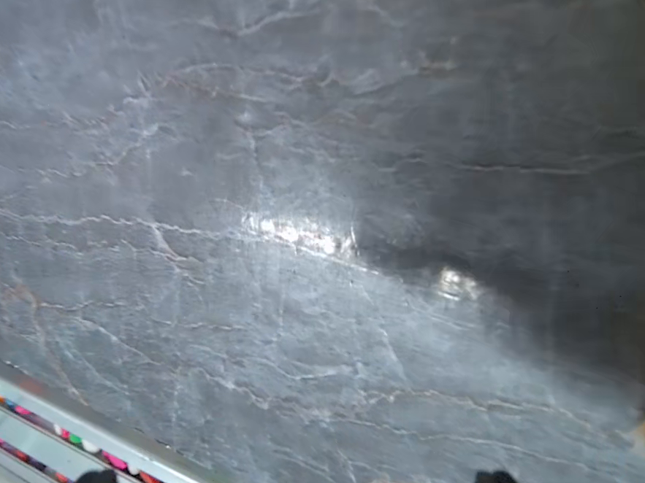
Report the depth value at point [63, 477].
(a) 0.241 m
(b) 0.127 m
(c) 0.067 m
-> a
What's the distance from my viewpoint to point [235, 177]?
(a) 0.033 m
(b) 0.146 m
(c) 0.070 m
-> b
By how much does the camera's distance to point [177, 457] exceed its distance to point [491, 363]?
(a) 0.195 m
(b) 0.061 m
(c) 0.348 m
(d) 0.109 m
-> b
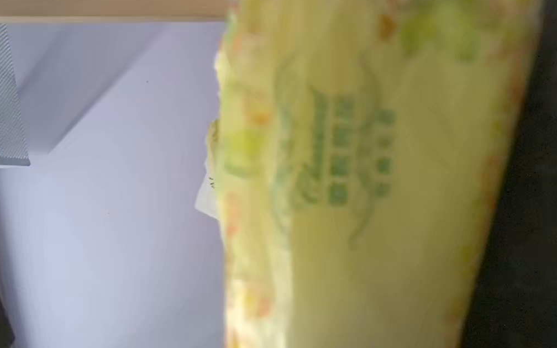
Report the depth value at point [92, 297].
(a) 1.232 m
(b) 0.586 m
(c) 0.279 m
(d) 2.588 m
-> b
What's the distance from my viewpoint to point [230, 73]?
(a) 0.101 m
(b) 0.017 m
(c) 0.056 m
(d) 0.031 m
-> c
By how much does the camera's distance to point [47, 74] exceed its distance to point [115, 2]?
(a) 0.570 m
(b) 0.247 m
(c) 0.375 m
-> c
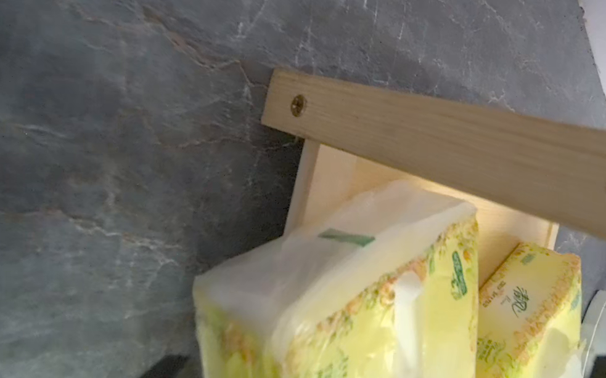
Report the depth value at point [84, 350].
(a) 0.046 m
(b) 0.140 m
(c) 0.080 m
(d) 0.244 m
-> b
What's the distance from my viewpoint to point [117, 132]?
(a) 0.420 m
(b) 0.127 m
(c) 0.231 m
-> b
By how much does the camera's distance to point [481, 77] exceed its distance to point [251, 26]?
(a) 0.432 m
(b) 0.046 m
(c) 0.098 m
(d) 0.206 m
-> c
